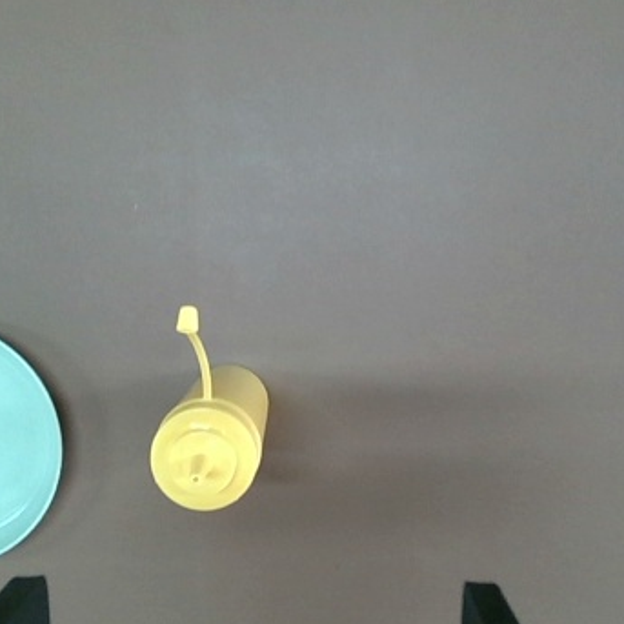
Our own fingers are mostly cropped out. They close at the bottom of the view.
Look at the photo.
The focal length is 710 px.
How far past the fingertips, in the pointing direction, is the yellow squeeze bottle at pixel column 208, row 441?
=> About 22.8 cm.
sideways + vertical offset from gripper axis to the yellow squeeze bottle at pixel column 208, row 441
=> Left by 4.3 cm and down by 2.1 cm.
